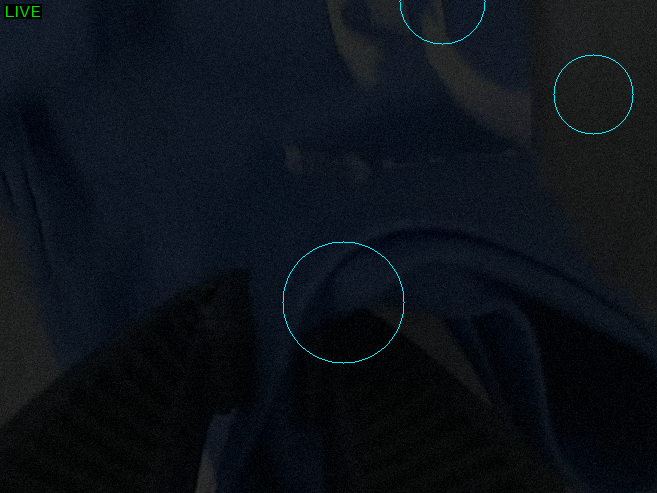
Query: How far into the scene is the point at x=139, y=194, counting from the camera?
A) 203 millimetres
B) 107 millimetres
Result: A) 203 millimetres
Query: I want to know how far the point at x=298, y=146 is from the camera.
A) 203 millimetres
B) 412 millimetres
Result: A) 203 millimetres
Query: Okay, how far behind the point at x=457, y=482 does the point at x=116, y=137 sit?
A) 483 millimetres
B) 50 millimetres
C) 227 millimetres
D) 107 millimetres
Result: D) 107 millimetres
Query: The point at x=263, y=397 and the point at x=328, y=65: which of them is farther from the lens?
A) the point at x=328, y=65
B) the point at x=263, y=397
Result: A) the point at x=328, y=65
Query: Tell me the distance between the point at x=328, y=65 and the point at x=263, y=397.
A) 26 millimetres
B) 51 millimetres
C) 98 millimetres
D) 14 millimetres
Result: C) 98 millimetres
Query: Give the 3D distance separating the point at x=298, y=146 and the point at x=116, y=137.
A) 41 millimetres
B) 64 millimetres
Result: A) 41 millimetres
